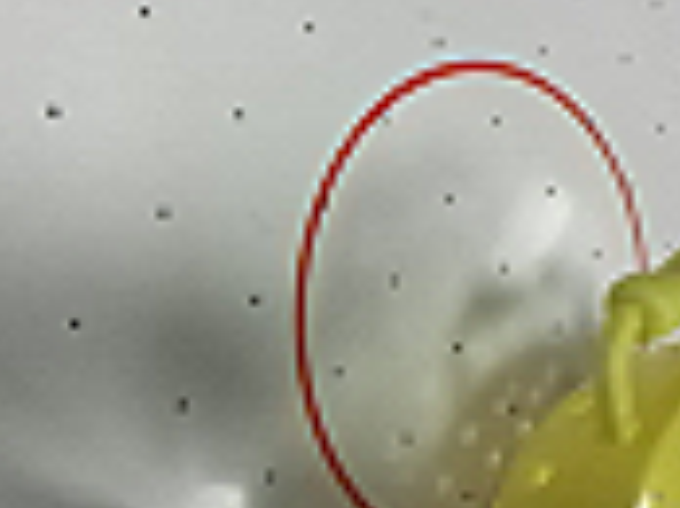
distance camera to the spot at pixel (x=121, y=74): 5.0 in
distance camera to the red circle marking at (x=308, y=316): 5.9 in
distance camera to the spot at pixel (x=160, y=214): 5.2 in
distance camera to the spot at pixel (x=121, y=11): 5.0 in
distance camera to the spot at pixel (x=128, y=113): 5.0 in
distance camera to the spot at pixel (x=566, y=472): 5.9 in
